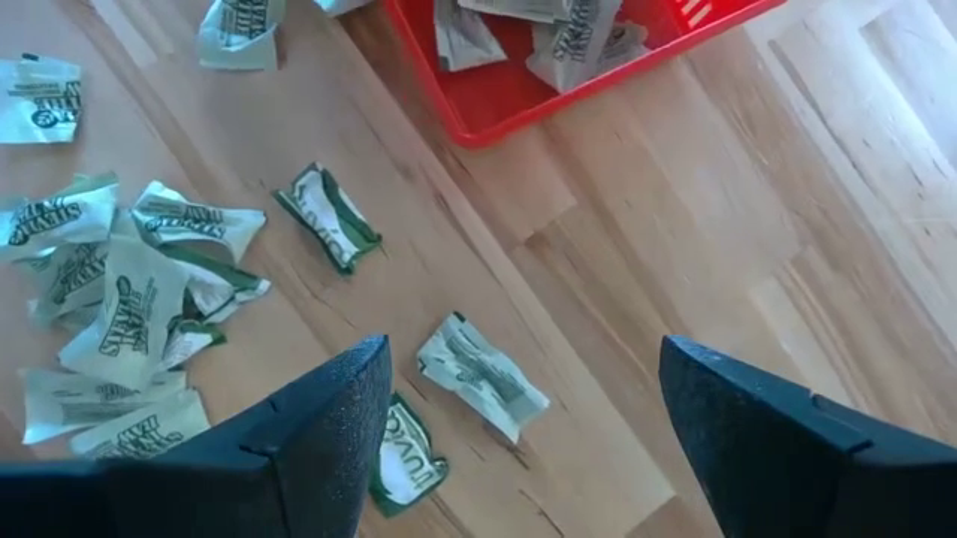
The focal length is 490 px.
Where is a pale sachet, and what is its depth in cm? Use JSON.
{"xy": [470, 368], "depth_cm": 22.6}
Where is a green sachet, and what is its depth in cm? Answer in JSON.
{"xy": [317, 202], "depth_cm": 21.8}
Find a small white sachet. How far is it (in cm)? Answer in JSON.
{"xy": [138, 435], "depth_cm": 20.6}
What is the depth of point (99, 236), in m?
0.191
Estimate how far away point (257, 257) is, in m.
0.222
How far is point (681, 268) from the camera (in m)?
0.240
